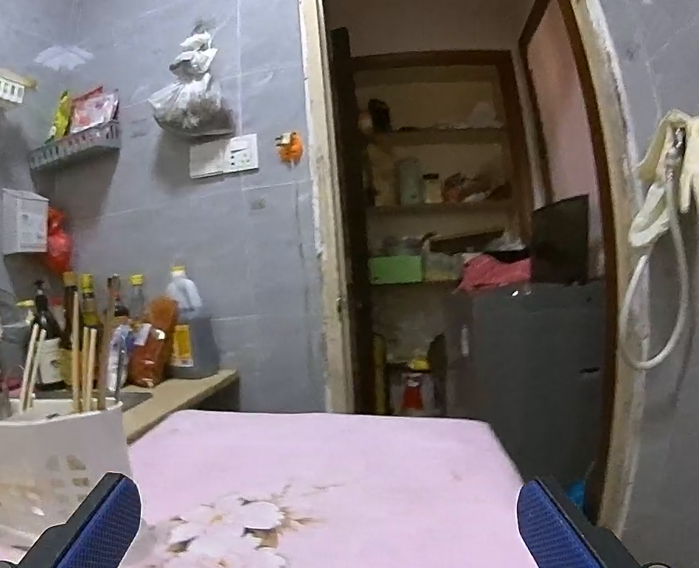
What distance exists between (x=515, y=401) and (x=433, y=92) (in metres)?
1.693

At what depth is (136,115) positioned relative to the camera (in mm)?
1047

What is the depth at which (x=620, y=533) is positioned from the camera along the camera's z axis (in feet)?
2.978

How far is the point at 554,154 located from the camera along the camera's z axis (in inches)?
71.39

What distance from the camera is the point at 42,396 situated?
32.24 inches

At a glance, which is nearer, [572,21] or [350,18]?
[572,21]

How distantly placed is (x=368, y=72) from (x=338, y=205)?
1.592 meters

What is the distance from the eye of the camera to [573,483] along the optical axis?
49.84 inches

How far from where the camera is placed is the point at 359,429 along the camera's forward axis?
57.0 centimetres

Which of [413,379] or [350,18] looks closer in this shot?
[413,379]

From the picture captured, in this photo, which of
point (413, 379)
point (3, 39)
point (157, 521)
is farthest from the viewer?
point (413, 379)

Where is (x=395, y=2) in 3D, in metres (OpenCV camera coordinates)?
(0.263, -1.521, 2.086)

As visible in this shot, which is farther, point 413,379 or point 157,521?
point 413,379

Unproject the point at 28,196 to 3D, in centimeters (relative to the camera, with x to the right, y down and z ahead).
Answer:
(-78.6, -24.9, 90.9)

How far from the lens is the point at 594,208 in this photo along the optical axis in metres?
1.294

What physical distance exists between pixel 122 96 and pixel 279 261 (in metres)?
0.654

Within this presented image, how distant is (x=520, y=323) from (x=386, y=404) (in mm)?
938

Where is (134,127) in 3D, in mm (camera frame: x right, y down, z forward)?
(-550, -428, 1048)

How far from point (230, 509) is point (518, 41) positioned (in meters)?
2.432

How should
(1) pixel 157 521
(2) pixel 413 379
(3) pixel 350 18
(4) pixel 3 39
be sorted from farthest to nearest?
(3) pixel 350 18, (2) pixel 413 379, (4) pixel 3 39, (1) pixel 157 521

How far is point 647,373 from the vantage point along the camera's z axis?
88.7cm

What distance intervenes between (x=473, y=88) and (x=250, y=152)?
1685 millimetres

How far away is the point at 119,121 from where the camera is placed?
105.4 cm
